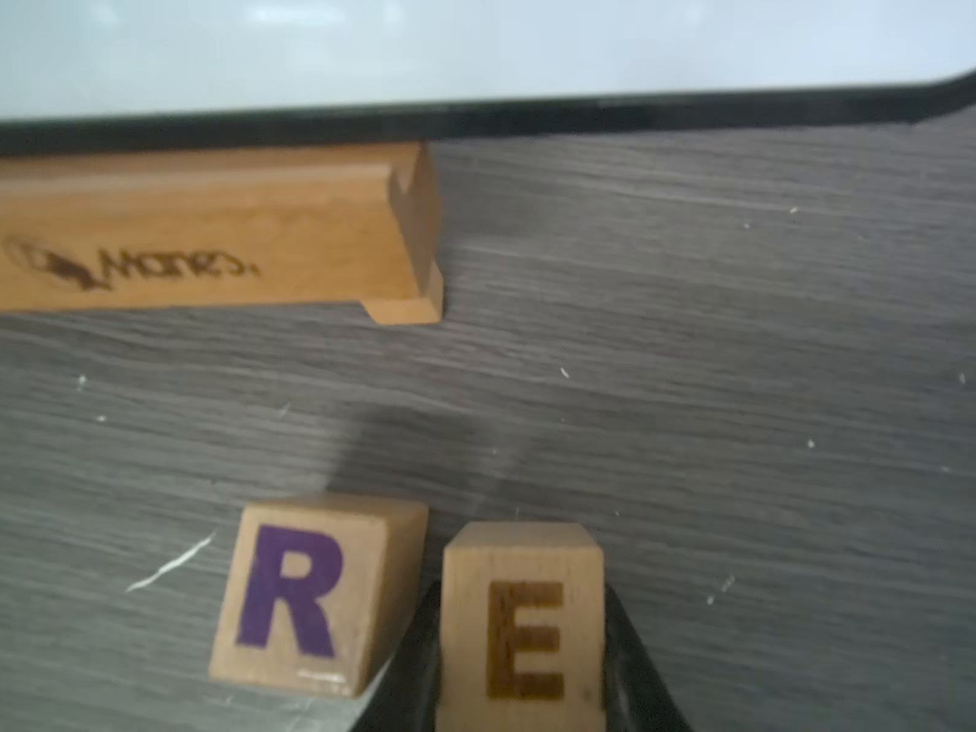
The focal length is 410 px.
[INFO] Camera frame vertical offset sign from the gripper axis for the wooden stand at <287, 224>: Up.
[INFO] left or right from the fingertips to the wooden stand at <287, 224>: Left.
[INFO] depth of the wooden stand at <287, 224>: 0.06 m.
